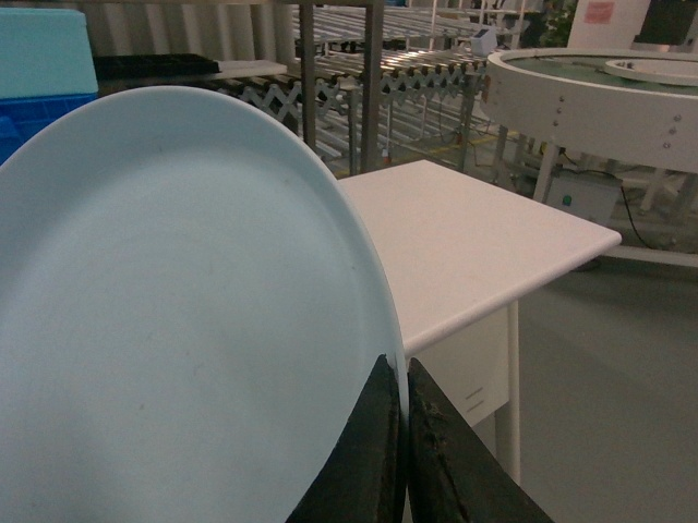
Query: The blue tray @ <175, 328> is how far from the camera? I need it in centimetres.
Result: I'd say 13.4 centimetres.
Query: Find the distance between the spot at <257, 274> and the camera. I need it in centimetres.
Result: Maybe 12.7 centimetres.
Query: Straight-line distance, the spot at <285, 400> to the blue tray @ <175, 328>? I need it in centimetres.
Result: That's roughly 4.4 centimetres.
Query: What's the range from the camera to the spot at <527, 506>? I need it in centimetres.
Result: Somewhere near 6.2 centimetres.
Query: What's the depth of the spot at <285, 400> in this frame? I need it in centimetres.
Result: Around 11.8 centimetres.
